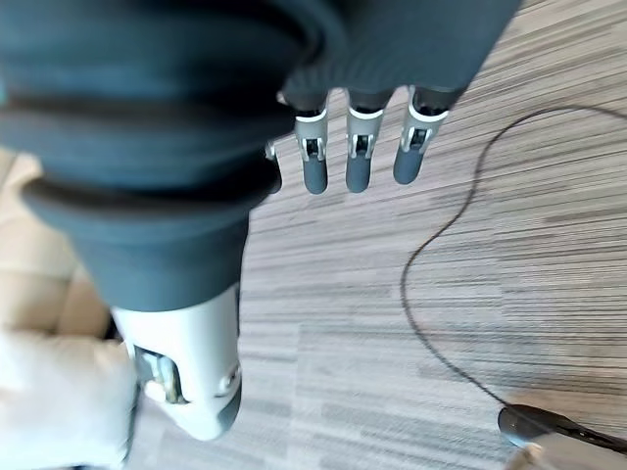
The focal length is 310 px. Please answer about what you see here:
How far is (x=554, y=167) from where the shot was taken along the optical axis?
56.8 cm

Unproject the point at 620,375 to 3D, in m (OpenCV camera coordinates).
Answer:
(0.483, 0.189, 0.455)

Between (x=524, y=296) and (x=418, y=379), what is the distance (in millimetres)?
243

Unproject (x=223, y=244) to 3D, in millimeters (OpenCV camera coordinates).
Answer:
(-15, -1, 62)

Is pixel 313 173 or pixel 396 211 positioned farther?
pixel 396 211

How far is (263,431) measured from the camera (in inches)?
29.29

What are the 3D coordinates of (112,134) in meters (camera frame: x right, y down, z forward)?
(-0.031, -0.019, 0.051)

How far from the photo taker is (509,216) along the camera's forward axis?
1.929 ft

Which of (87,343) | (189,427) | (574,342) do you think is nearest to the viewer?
(189,427)

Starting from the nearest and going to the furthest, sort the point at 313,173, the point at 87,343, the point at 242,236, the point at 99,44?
the point at 99,44, the point at 242,236, the point at 313,173, the point at 87,343

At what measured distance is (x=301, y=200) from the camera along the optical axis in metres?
0.88

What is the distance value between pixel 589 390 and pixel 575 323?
0.10 meters

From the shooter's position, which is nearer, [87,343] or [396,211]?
[396,211]

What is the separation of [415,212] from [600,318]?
0.35 meters

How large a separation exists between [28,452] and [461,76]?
1192mm

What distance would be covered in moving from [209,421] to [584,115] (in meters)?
0.78

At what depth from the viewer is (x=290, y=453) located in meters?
0.69

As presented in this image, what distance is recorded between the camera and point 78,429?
873 millimetres

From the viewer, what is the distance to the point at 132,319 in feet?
0.23

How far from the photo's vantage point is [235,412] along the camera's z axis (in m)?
0.09

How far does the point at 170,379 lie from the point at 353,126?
4.73 inches

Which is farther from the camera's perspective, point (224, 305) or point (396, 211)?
point (396, 211)

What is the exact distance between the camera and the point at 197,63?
0.05 meters
